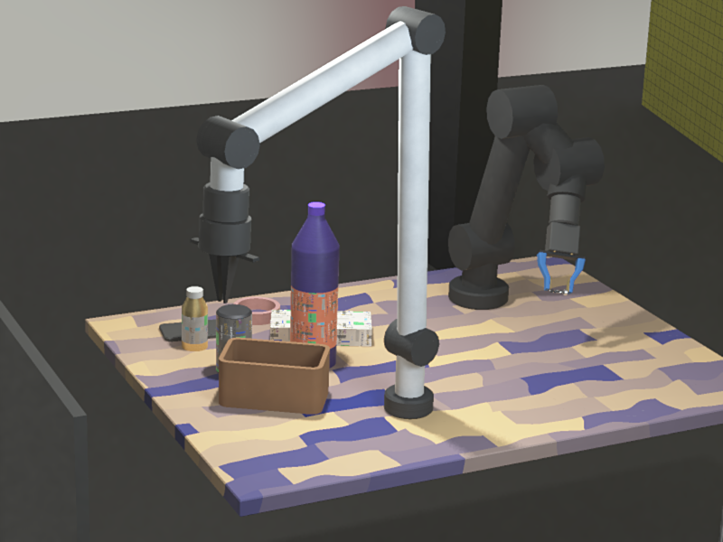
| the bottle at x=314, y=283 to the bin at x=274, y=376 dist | 0.22 m |
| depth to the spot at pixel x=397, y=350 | 3.11 m |
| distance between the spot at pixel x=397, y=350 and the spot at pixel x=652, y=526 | 1.58 m |
